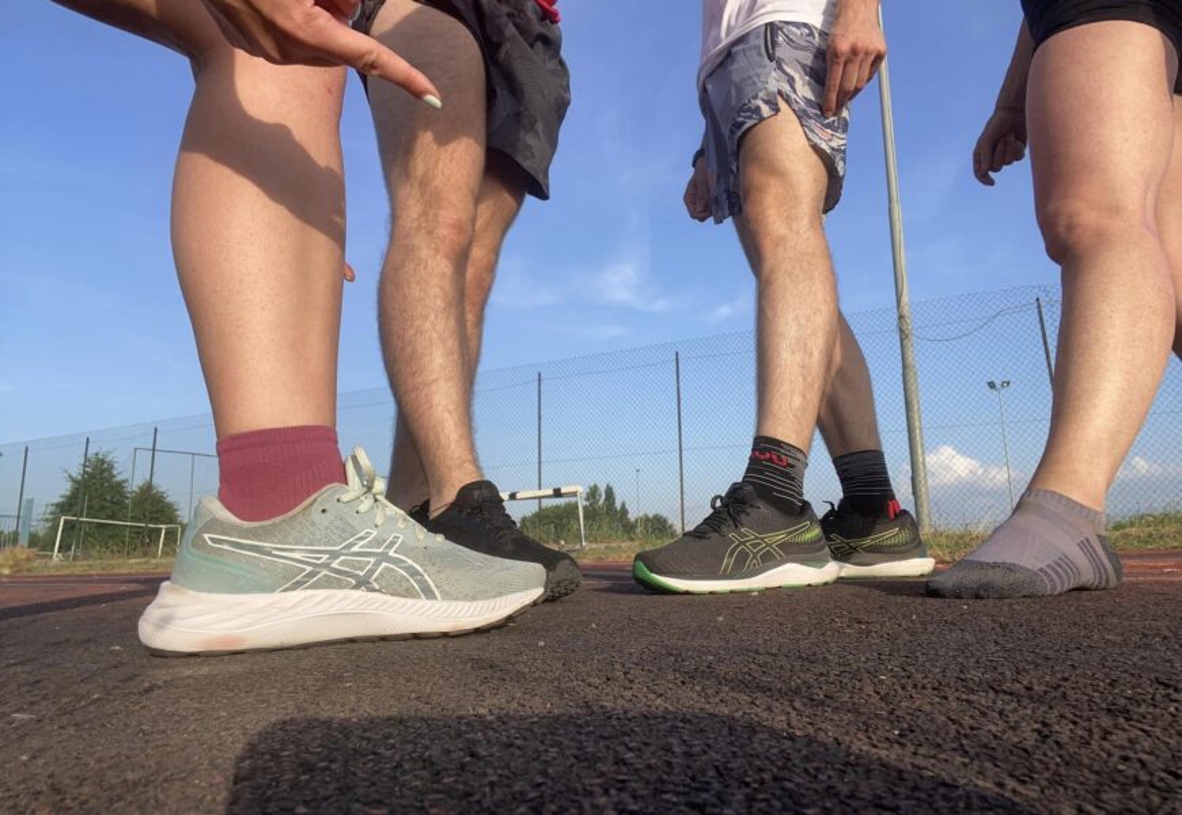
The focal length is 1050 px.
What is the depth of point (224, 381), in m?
0.815
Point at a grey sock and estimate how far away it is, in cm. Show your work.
Pixel: (1035, 553)
Edges: (928, 584), (1105, 535)
Apparent size = √((1105 − 928)² + (584 − 535)²) = 184 px
Real size ≈ 17.1 cm
Depth = focal length × real size / apparent size = 1050 × 17.1 / 184 = 97.6 cm
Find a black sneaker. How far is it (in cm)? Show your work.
Pixel: (741, 550)
Edges: (632, 564), (822, 539)
Apparent size = √((822 − 632)² + (564 − 539)²) = 192 px
Real size ≈ 20.8 cm
Depth = focal length × real size / apparent size = 1050 × 20.8 / 192 = 113.8 cm
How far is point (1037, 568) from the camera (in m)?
0.963
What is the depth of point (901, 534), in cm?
137.7
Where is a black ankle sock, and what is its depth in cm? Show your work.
Pixel: (777, 473)
Edges: (761, 436), (795, 514)
Apparent size = √((795 − 761)² + (514 − 436)²) = 85 px
Real size ≈ 9.5 cm
Depth = focal length × real size / apparent size = 1050 × 9.5 / 85 = 117.4 cm
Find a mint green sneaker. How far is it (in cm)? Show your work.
Pixel: (328, 577)
Edges: (162, 586), (540, 567)
Apparent size = √((540 − 162)² + (586 − 567)²) = 378 px
Real size ≈ 29.8 cm
Depth = focal length × real size / apparent size = 1050 × 29.8 / 378 = 82.8 cm
